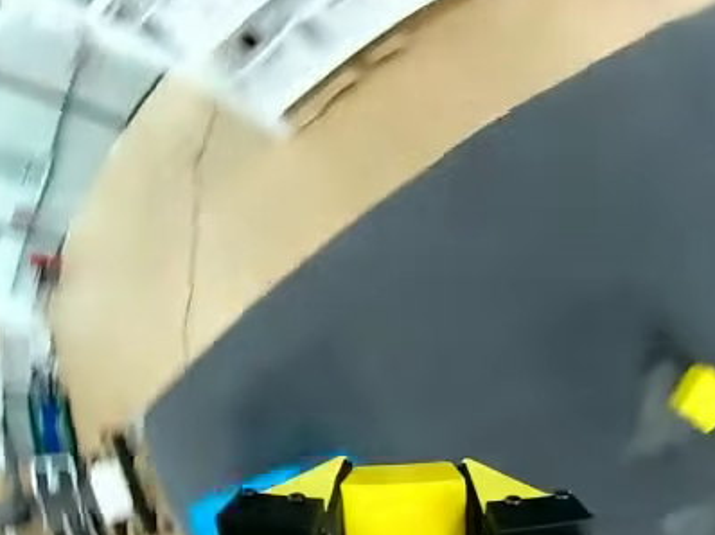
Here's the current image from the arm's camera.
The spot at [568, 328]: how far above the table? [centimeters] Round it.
Relative to the table, the height of the spot at [568, 328] is 0cm.
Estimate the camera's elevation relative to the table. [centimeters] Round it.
The camera is 27cm above the table.
